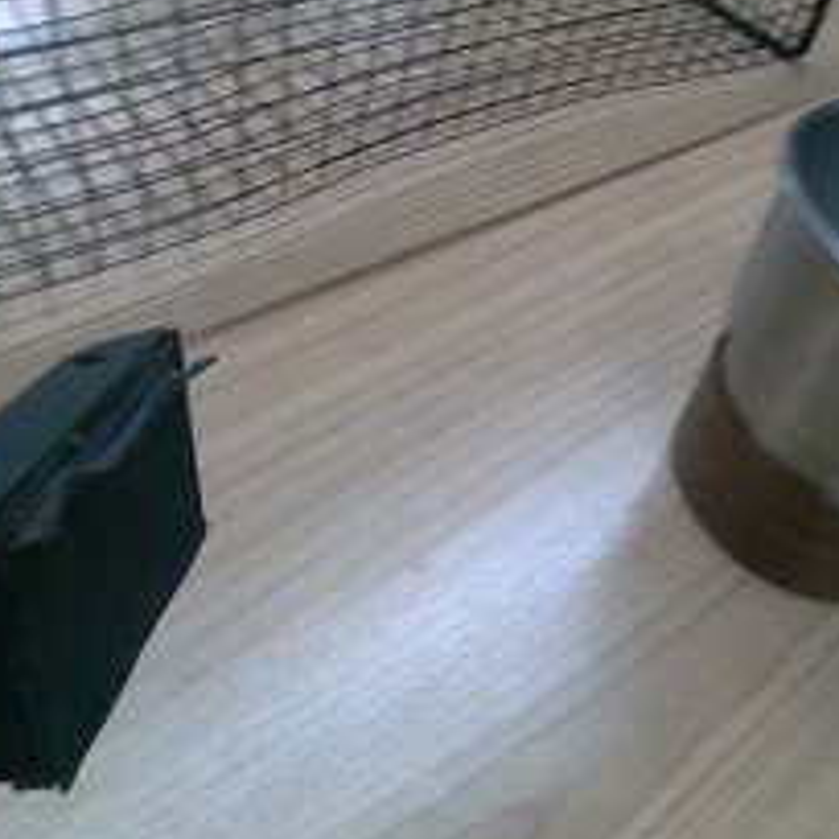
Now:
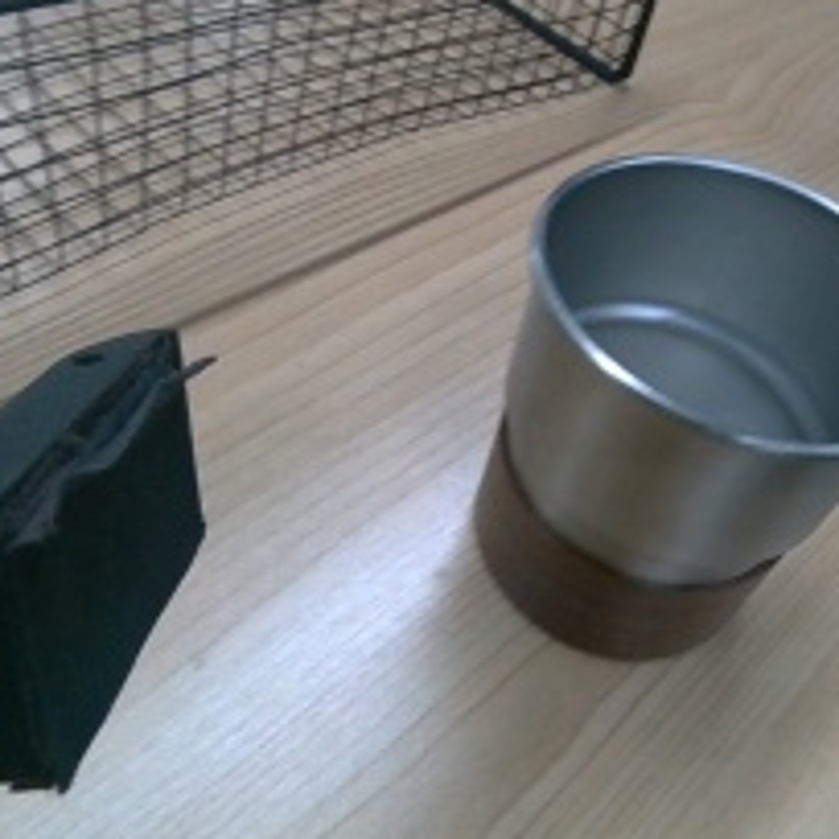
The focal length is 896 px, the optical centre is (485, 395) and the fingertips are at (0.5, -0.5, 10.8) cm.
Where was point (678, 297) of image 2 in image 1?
out of view
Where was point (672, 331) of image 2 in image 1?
out of view
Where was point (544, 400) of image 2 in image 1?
[783, 321]
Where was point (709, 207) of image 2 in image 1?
out of view
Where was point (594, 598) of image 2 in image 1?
[806, 530]
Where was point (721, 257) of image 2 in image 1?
out of view
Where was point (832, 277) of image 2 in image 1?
out of view
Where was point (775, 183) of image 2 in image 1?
out of view
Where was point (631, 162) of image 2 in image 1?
out of view
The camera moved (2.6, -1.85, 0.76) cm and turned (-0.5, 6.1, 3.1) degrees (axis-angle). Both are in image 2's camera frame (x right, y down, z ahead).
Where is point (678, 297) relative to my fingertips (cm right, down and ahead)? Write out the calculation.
Same point in image 1: out of view, so can't triangulate
Depth ≈ 21.2 cm
Right of the camera = (x − centre x) × depth / focal length = (678 − 485) × 21.2 / 896 = 4.6 cm
Down from the camera = (y − centre y) × depth / focal length = (297 − 395) × 21.2 / 896 = -2.3 cm
Offset = (right, down, depth) − fingertips = (4.6, -2.3, 21.2) − (0.5, -0.5, 10.8) = (4.1, -1.8, 10.4) cm
Between the fingers? no
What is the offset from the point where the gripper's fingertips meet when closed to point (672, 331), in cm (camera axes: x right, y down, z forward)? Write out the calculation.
Same point in image 1: out of view, so can't triangulate
Depth ≈ 21.3 cm
Right of the camera = (x − centre x) × depth / focal length = (672 − 485) × 21.3 / 896 = 4.4 cm
Down from the camera = (y − centre y) × depth / focal length = (331 − 395) × 21.3 / 896 = -1.5 cm
Offset = (right, down, depth) − fingertips = (4.4, -1.5, 21.3) − (0.5, -0.5, 10.8) = (3.9, -1.0, 10.5) cm
Between the fingers? no
